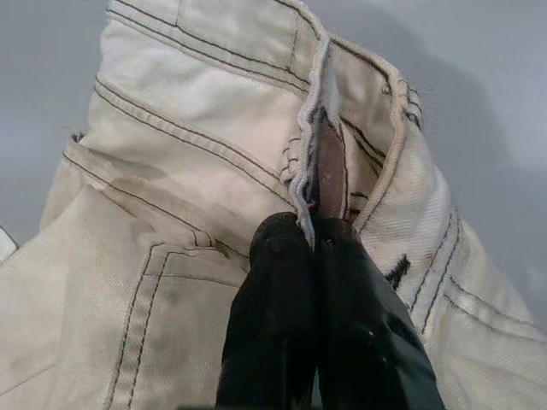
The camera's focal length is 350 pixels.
Query: Estimate the depth separation of pixel column 167, row 83 relative to pixel column 402, row 146. Report lengths in metres.
Result: By about 0.039 meters.
Query: Estimate the depth separation of pixel column 117, row 156 relative to pixel column 186, row 68. Report lengths in metres.
Result: By about 0.024 meters.
Query: Estimate the depth separation of pixel column 277, row 83 relative to pixel column 419, row 160. Report lengths in metres.
Result: By about 0.022 meters.
Query: Pixel column 118, row 181 — depth (metres)?
Result: Looks like 0.147 meters.
Query: Can you measure pixel column 167, row 83 to pixel column 402, row 146 (metres)?
Result: Roughly 0.089 meters in a straight line.
